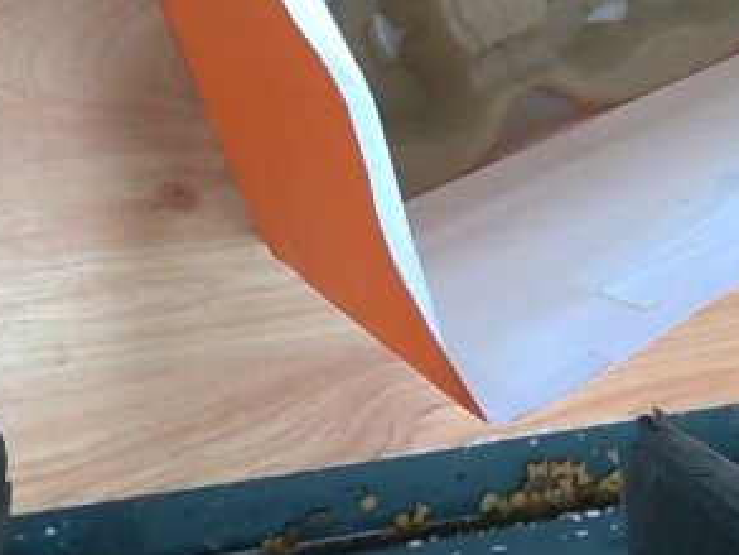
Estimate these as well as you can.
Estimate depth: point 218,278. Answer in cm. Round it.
Somewhere near 42 cm.
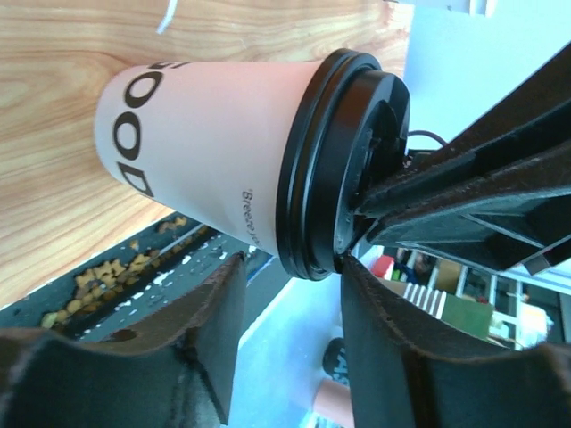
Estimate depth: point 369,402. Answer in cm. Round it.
Somewhere near 10 cm.
